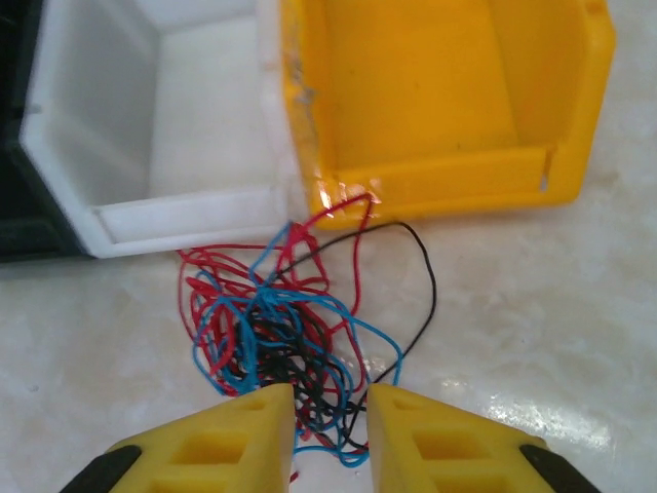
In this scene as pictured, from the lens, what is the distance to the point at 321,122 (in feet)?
0.592

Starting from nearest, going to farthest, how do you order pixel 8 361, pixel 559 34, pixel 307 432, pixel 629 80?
pixel 559 34 < pixel 307 432 < pixel 629 80 < pixel 8 361

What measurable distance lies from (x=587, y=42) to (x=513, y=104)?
0.071 meters

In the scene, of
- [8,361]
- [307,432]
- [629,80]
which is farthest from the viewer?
[8,361]

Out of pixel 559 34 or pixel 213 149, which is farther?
pixel 213 149

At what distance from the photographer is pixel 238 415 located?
0.242 ft

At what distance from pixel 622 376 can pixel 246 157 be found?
0.736 feet

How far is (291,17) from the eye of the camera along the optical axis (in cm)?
16.7

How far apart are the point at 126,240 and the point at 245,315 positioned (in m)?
0.080

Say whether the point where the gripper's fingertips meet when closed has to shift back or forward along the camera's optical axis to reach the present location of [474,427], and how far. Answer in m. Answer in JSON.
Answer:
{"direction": "back", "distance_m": 0.024}

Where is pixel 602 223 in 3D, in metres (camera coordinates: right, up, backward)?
(0.137, 0.014, -0.200)

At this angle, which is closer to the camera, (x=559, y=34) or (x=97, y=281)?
(x=559, y=34)

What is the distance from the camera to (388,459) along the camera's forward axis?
0.222ft

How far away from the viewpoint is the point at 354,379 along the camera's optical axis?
0.201 m

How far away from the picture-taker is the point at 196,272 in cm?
23.3

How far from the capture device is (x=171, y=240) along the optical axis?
0.205m

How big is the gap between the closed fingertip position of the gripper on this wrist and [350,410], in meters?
0.106

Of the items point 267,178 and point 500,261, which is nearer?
point 500,261

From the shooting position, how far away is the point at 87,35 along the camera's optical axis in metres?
0.215

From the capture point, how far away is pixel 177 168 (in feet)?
0.828

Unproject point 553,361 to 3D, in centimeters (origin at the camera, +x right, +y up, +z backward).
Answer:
(10.5, -5.2, -18.8)

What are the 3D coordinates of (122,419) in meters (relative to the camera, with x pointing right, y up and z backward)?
(-0.112, -0.092, -0.218)

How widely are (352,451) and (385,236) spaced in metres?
0.109

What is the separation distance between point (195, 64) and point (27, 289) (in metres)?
0.182

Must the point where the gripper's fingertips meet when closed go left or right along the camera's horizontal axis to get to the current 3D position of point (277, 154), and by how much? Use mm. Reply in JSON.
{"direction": "left", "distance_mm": 23}

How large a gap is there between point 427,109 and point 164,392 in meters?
0.215

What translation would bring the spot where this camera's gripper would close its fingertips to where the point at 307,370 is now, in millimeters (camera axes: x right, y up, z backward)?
(-10, -19, -90)
